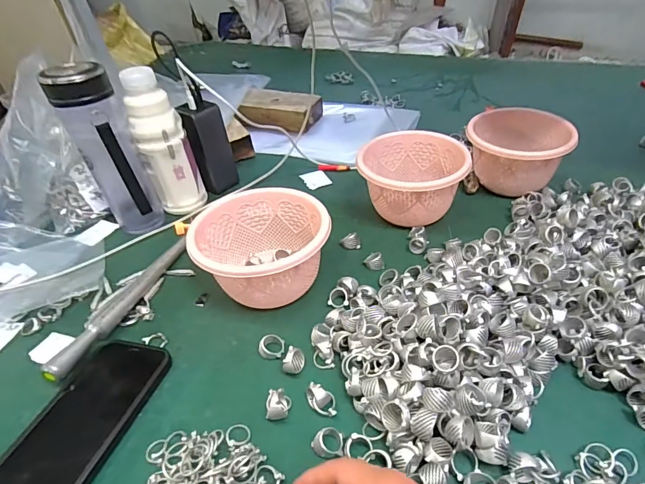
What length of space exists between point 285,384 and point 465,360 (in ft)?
0.566

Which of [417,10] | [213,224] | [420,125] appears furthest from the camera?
[417,10]

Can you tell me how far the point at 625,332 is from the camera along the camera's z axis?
343mm

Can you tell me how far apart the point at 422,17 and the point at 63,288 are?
196.5cm

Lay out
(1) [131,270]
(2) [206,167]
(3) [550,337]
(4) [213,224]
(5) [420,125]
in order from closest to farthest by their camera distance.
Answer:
(3) [550,337] → (4) [213,224] → (1) [131,270] → (2) [206,167] → (5) [420,125]

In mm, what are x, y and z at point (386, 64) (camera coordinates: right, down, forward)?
(167, -445, 1069)

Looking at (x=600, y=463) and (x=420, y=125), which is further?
(x=420, y=125)

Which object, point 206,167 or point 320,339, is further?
point 206,167

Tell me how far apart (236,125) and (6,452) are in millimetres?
569

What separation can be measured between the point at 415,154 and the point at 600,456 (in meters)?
0.448

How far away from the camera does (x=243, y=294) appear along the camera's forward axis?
47.1 cm

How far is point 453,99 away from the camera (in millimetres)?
901

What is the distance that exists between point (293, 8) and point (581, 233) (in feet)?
6.358

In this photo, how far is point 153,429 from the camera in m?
0.378

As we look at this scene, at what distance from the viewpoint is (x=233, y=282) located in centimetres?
47.0

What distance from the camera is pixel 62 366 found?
16.54 inches

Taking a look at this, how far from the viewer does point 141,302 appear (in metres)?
0.505

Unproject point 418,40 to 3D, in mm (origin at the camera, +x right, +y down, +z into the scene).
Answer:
(413, -840, 1759)

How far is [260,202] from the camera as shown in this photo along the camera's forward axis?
0.522 meters

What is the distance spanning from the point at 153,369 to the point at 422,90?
32.73 inches

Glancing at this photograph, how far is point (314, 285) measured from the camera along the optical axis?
0.490m

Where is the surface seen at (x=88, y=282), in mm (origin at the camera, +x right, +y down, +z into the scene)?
(-284, 53, 541)

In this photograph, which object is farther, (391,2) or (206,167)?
(391,2)
